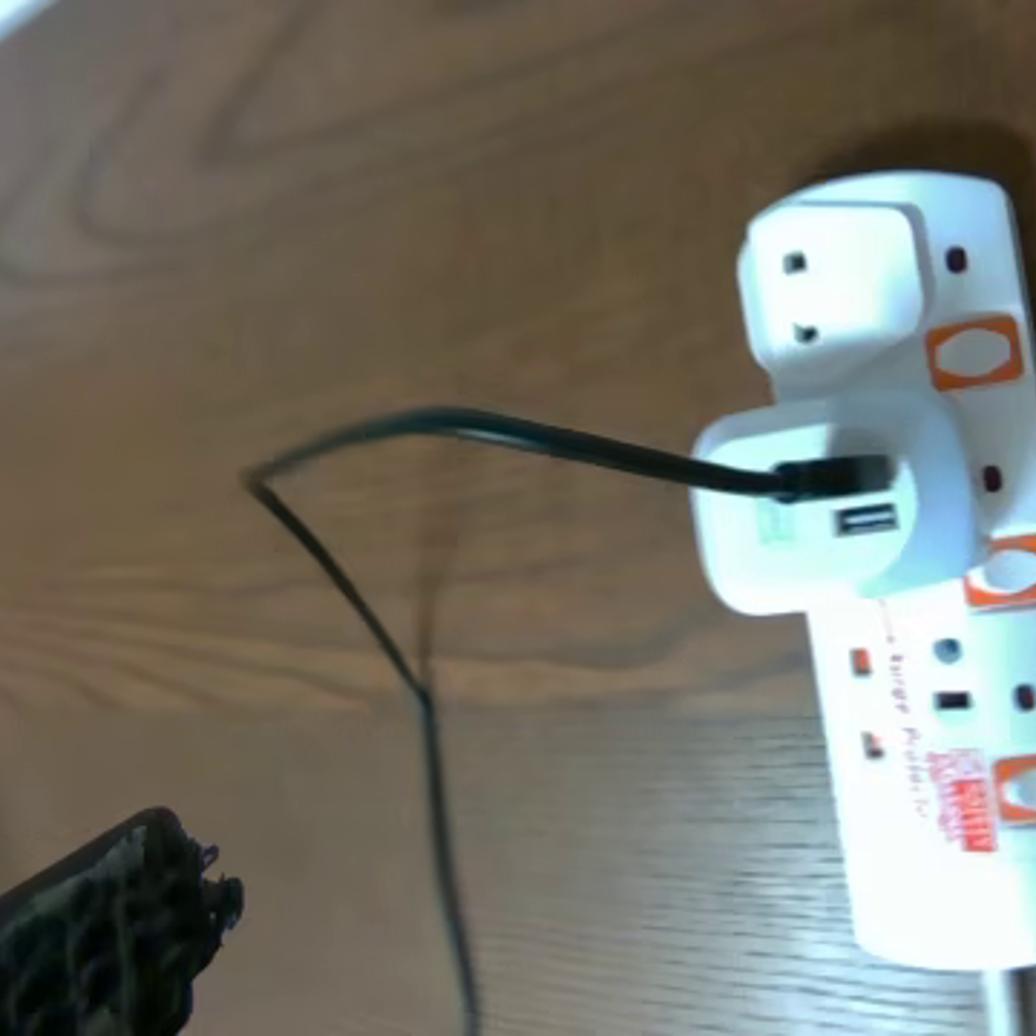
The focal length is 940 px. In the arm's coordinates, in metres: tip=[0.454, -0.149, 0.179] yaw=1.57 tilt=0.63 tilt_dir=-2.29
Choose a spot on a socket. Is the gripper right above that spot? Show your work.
Socket: pixel (953, 680)
Going straight down, the gripper lands at: (944, 638)
Error right in the picture ≈ 0.003 m
Error up in the picture ≈ -0.011 m
Picture right, in the arm's axes = (cos(yaw), sin(yaw)) = (cos(1.57), sin(1.57)) = (0.001, 1.000)
Picture up, in the arm's axes = (-sin(yaw), cos(yaw)) = (-1.000, 0.001)
Move = error right * picture right + error up * picture up = 0.003 * (0.001, 1.000) + (-0.011) * (-1.000, 0.001) = (0.011, 0.003) m
New position = tip + move = (0.454, -0.149) + (0.011, 0.003) = (0.465, -0.146) m
Length of the move = sqrt(0.011^2 + 0.003^2) = 0.011 m
Lined up (within 0.02 m)? 0.011 < 0.02, so yes
